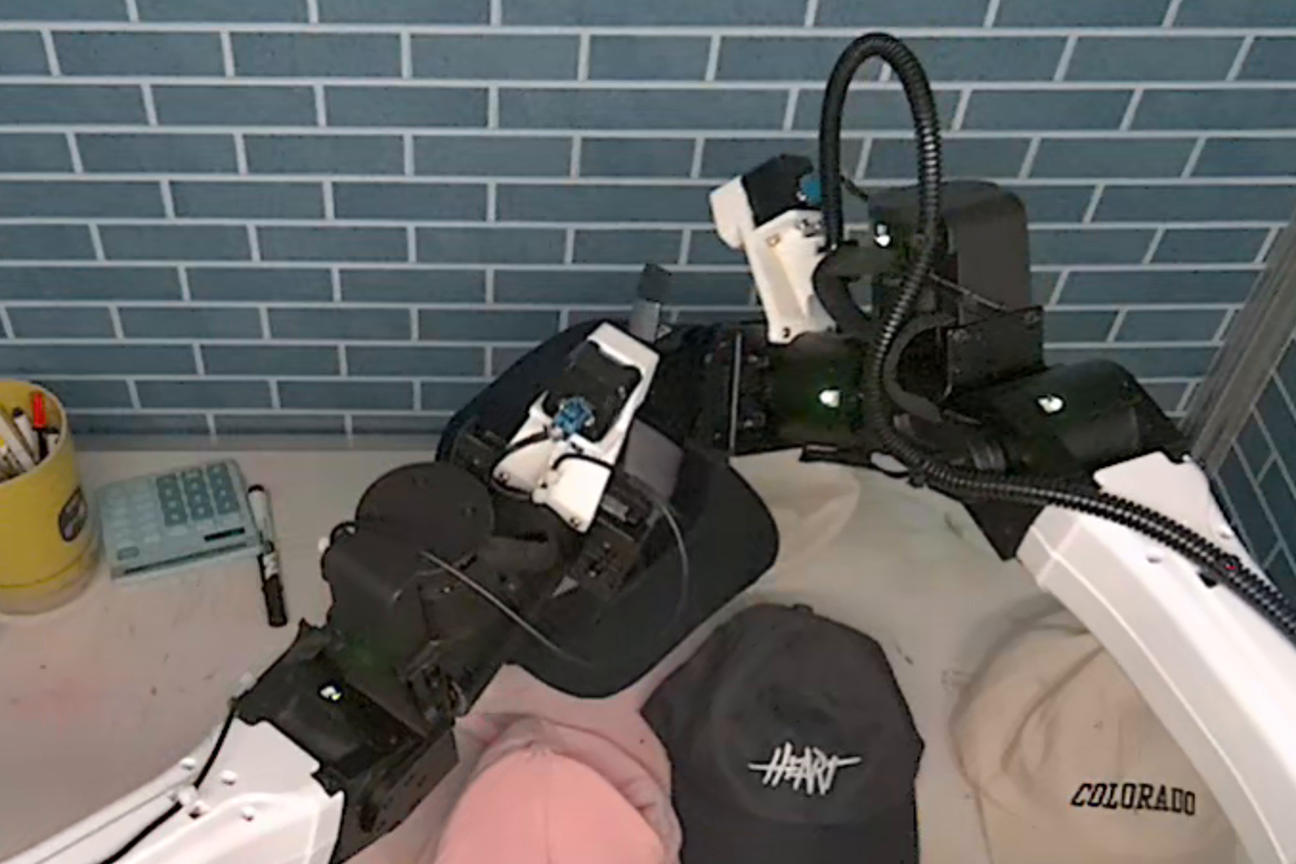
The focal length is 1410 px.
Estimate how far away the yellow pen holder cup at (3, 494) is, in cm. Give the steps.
Actual size ≈ 18.0 cm
Edges: (3, 379), (3, 610)
Size in pixels = 610 - 379 = 231 px
Distance = focal length * actual size / size in pixels = 1410 * 18.0 / 231 = 109.9 cm
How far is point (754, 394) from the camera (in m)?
0.70
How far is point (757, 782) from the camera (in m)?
0.97
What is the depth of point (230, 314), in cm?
116.5
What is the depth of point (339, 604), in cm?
58.7
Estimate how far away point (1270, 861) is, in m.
0.51
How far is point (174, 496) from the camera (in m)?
1.18
